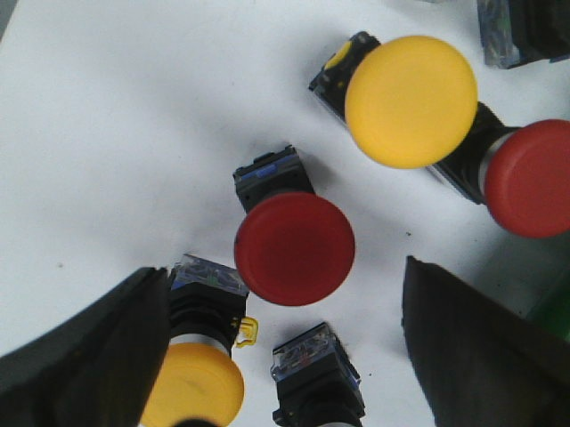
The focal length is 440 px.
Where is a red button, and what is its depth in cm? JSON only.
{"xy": [294, 251], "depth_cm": 13.7}
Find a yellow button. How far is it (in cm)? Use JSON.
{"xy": [411, 107], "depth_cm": 12.7}
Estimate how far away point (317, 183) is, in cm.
21.2
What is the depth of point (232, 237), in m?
0.215
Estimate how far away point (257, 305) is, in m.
0.229
